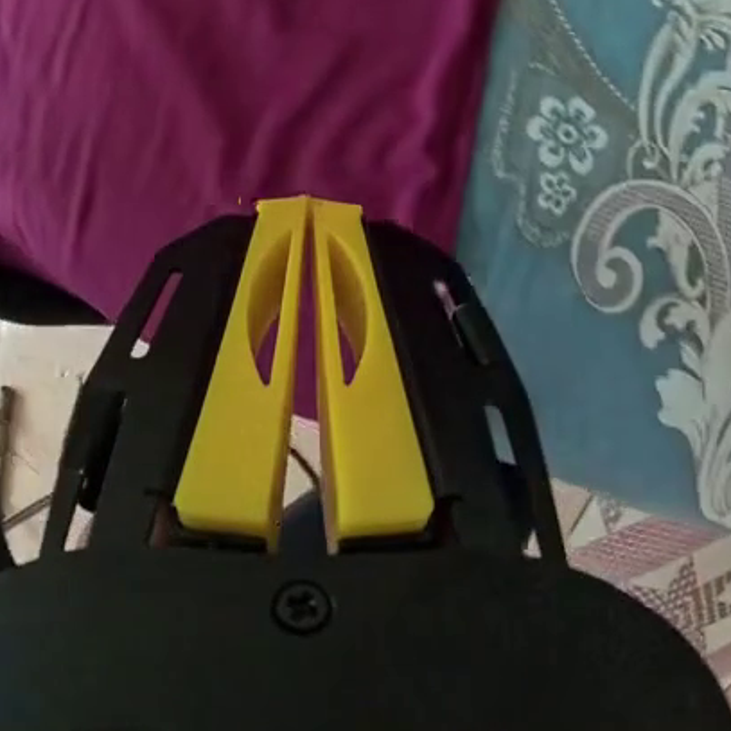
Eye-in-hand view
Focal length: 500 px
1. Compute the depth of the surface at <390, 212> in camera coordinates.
Relative to the camera, the surface at <390, 212> sits at a depth of 25.3 centimeters.
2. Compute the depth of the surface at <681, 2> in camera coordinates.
Relative to the camera, the surface at <681, 2> sits at a depth of 19.9 centimeters.
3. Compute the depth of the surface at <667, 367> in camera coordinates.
Relative to the camera, the surface at <667, 367> sits at a depth of 24.6 centimeters.
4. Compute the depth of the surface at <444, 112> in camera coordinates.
Relative to the camera, the surface at <444, 112> sits at a depth of 23.2 centimeters.
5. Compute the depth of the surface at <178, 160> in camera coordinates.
Relative to the camera, the surface at <178, 160> sits at a depth of 26.7 centimeters.
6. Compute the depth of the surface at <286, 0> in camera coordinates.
Relative to the camera, the surface at <286, 0> sits at a depth of 23.4 centimeters.
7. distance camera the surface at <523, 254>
Seen from the camera, the surface at <523, 254> lies at a depth of 24.9 centimeters.
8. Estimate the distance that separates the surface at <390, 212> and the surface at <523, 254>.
The surface at <390, 212> and the surface at <523, 254> are 7.3 centimeters apart.
